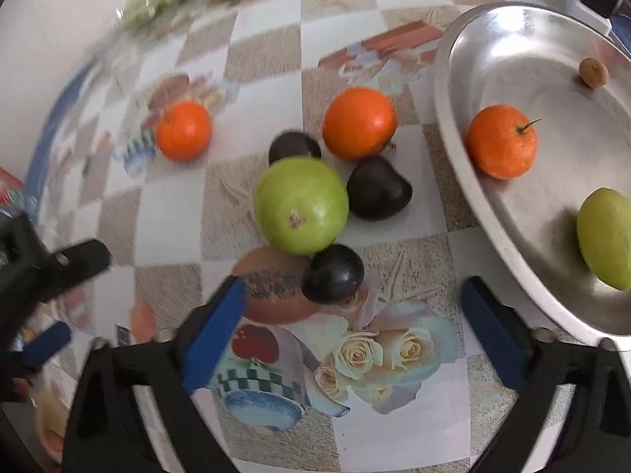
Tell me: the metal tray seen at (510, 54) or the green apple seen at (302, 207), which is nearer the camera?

the green apple

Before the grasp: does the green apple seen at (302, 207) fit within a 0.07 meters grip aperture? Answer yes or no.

yes

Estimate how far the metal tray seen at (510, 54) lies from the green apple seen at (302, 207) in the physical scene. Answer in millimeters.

177 millimeters

